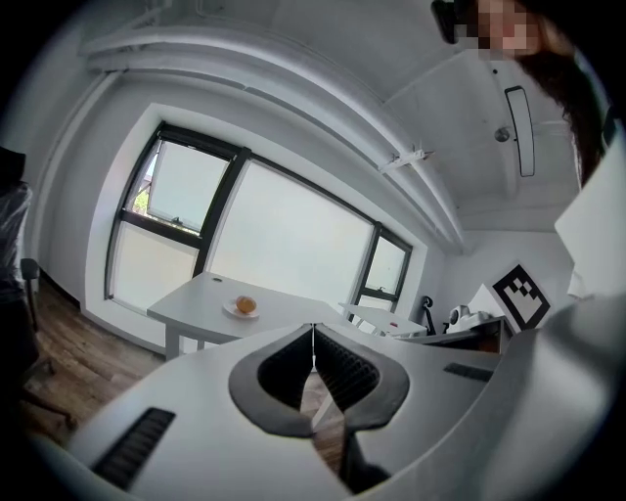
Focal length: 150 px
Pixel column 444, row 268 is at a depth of 88.6 in.
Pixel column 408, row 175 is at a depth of 44.3 in.
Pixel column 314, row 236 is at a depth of 58.6 in.
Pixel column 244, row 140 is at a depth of 37.8 in.
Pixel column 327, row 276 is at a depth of 62.5 in.
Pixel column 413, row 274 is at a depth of 77.3 in.
